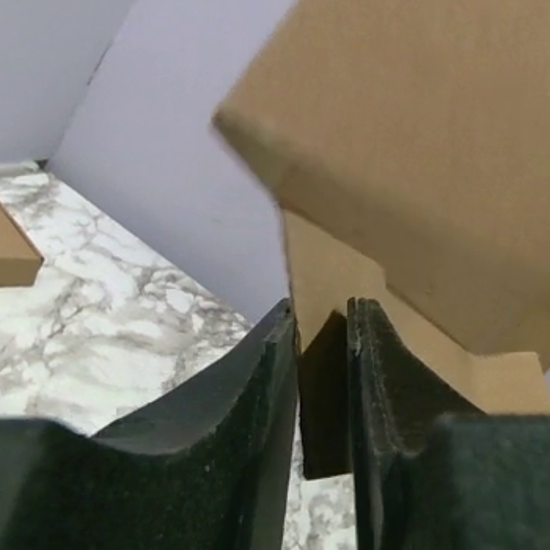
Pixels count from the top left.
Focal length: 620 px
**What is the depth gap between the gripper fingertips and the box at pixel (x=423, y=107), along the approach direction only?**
Roughly 1.5 inches.

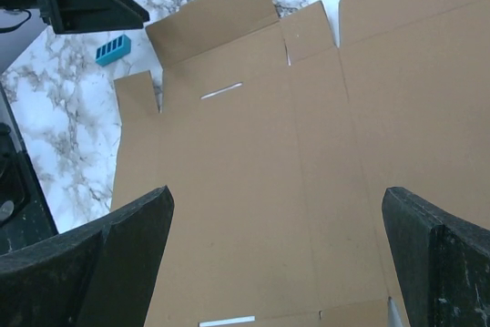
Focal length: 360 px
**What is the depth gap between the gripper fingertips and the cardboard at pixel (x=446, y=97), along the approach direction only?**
Roughly 6.2 inches.

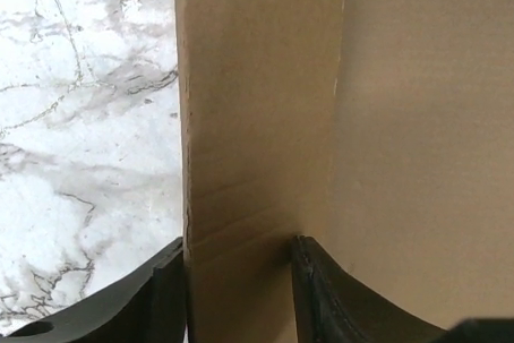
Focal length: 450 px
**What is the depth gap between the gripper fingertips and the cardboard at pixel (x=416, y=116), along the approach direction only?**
Roughly 1.4 inches.

